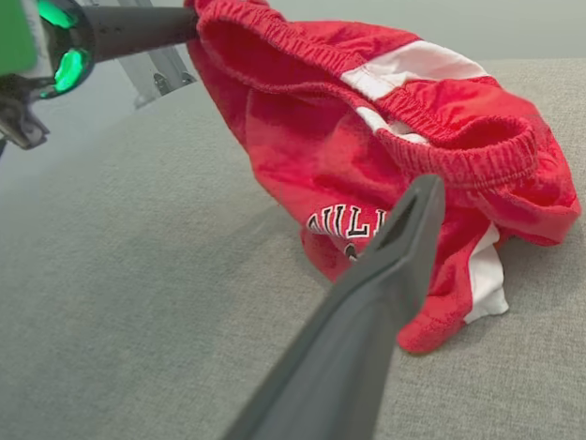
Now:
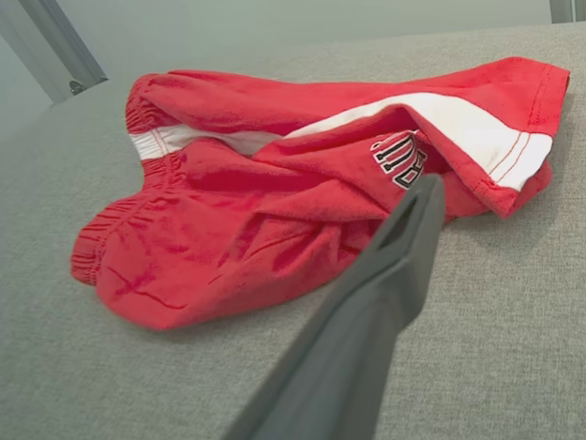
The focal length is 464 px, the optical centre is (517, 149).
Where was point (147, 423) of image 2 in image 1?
out of view
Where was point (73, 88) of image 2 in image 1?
[159, 83]
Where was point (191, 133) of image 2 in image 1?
hidden
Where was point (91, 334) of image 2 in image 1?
[190, 351]
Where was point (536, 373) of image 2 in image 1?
out of view
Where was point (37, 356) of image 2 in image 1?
[137, 368]
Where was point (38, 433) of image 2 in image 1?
out of view
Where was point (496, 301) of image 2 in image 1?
out of view
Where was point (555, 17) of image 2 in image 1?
out of view
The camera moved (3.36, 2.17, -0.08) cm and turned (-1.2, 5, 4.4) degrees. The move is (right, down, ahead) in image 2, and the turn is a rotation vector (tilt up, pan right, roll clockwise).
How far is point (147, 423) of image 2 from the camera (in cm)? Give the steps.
In image 1: out of view, so can't triangulate
Depth ≈ 19.6 cm
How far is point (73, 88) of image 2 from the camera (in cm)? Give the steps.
In image 1: (159, 83)
Lens distortion: too large to triangulate
Depth ≈ 88.8 cm
